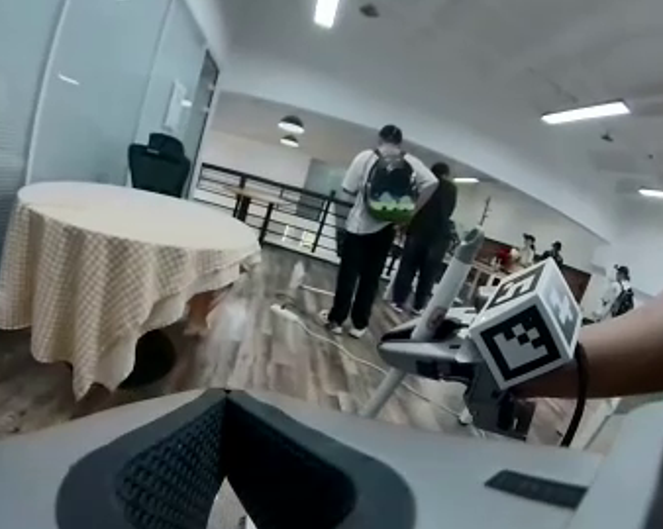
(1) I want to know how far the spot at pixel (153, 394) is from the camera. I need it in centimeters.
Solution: 104 cm.
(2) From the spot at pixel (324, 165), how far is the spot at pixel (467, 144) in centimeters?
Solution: 240 cm.
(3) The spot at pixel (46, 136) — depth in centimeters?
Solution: 92 cm.
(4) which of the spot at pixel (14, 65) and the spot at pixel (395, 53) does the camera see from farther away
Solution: The spot at pixel (395, 53).
